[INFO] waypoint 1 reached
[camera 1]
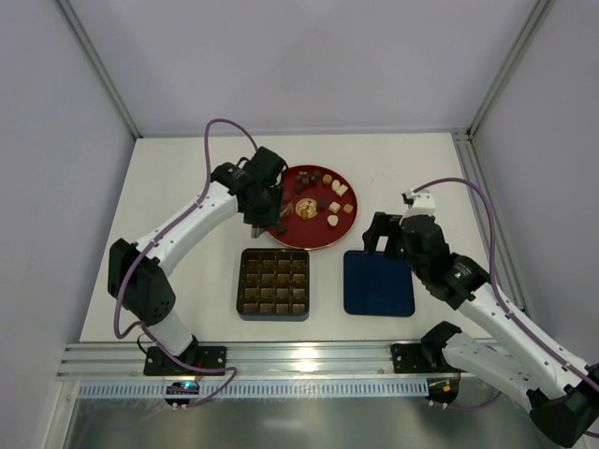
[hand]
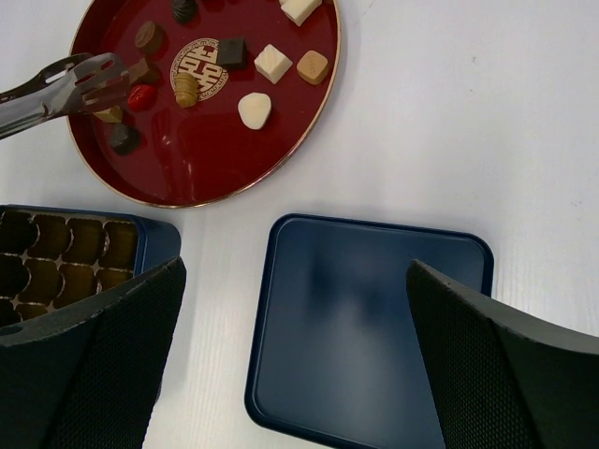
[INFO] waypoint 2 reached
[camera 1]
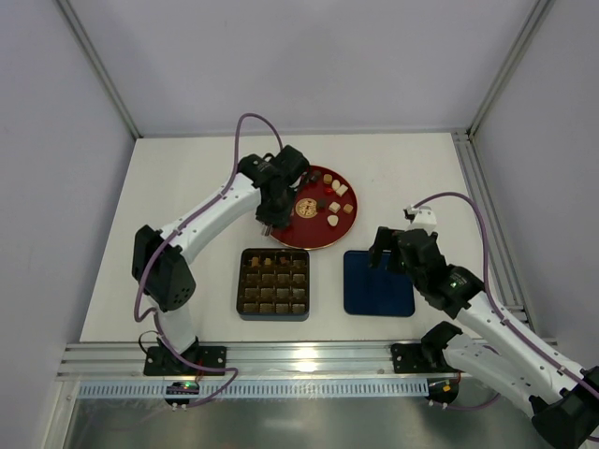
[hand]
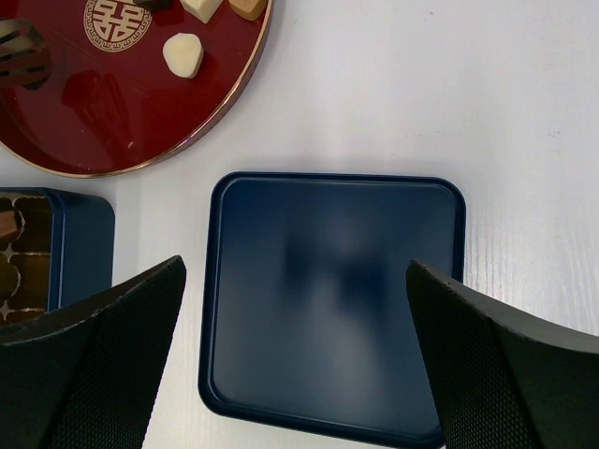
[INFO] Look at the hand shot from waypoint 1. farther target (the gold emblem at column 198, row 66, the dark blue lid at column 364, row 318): The gold emblem.
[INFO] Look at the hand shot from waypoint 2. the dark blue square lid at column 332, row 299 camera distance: 0.270 m.
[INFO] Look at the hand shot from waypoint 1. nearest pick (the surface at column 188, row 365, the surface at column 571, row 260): The surface at column 571, row 260.
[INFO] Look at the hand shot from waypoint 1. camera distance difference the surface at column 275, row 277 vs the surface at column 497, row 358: 0.251 m.
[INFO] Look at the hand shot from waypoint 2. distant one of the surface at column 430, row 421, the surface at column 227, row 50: The surface at column 227, row 50.
